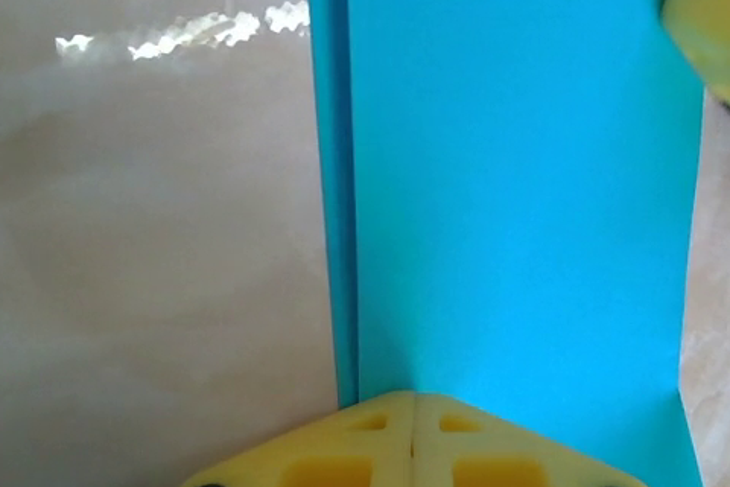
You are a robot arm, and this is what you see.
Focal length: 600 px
L/R offset from the jaws to the creased teal-blue paper sheet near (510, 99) = right: 1.2 centimeters
fingers to the creased teal-blue paper sheet forward along the gripper's axis = 0.5 centimeters
vertical fingertip jog to the creased teal-blue paper sheet in wrist frame = up: 5.0 centimeters
